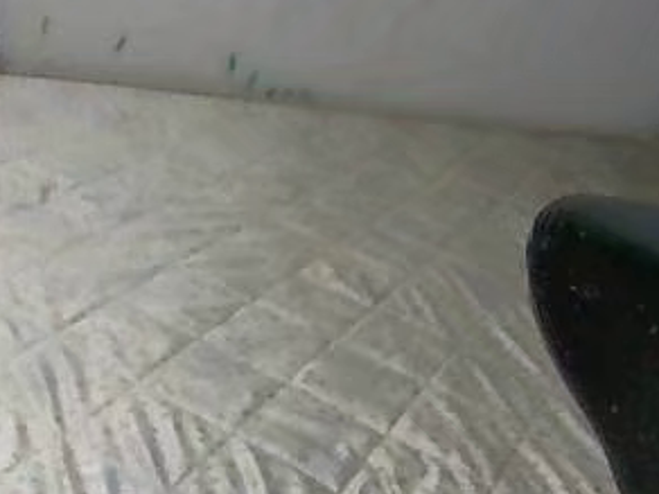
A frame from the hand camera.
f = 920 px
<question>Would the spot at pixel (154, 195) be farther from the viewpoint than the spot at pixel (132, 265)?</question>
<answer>yes</answer>
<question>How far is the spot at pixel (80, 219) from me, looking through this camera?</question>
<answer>101.7 cm</answer>
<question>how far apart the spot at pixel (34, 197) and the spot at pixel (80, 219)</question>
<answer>6.9 cm</answer>
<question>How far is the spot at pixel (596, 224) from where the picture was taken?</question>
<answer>9.5 cm</answer>
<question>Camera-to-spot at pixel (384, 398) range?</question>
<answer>88.1 cm</answer>
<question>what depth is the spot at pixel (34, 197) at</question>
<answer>103.6 cm</answer>
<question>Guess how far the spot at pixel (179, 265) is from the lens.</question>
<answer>99.0 cm</answer>
